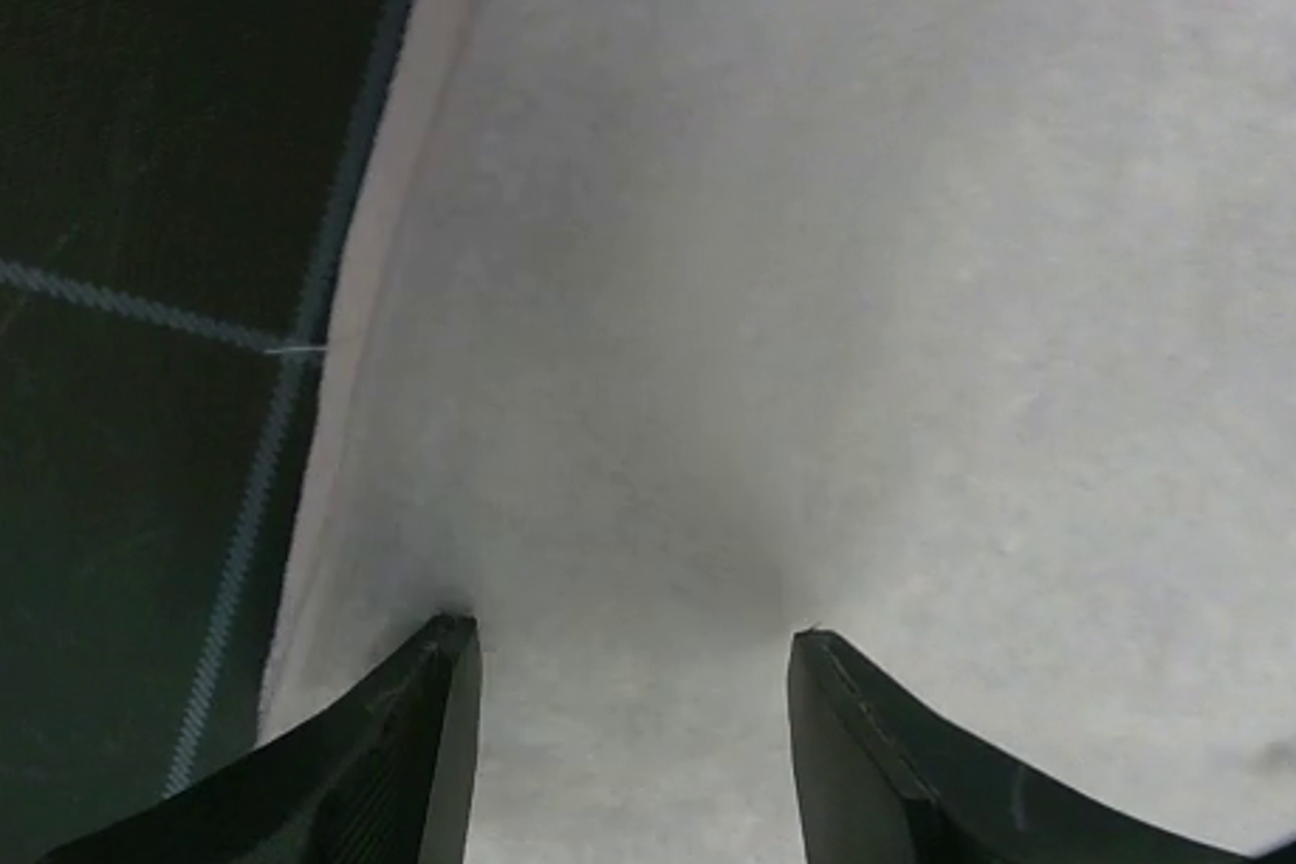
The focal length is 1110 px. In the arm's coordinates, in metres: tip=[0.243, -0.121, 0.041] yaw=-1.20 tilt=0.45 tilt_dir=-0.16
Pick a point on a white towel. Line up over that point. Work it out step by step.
White towel: at (989, 261)
Where the gripper would land: (600, 579)
Gap right in the image ≈ 0.055 m
Gap up in the image ≈ 0.046 m
Image right, in the arm's axes = (cos(yaw), sin(yaw)) = (cos(-1.20), sin(-1.20)) = (0.362, -0.932)
Image up, in the arm's axes = (-sin(yaw), cos(yaw)) = (0.932, 0.362)
Move = gap right * image right + gap up * image up = 0.055 * (0.362, -0.932) + 0.046 * (0.932, 0.362) = (0.063, -0.035) m
Target = tip + move = (0.243, -0.121) + (0.063, -0.035) = (0.306, -0.156) m
Length of the move = sqrt(0.063^2 + (-0.035)^2) = 0.072 m
Already lined up (within 0.02 m)? 0.072 >= 0.02, so no
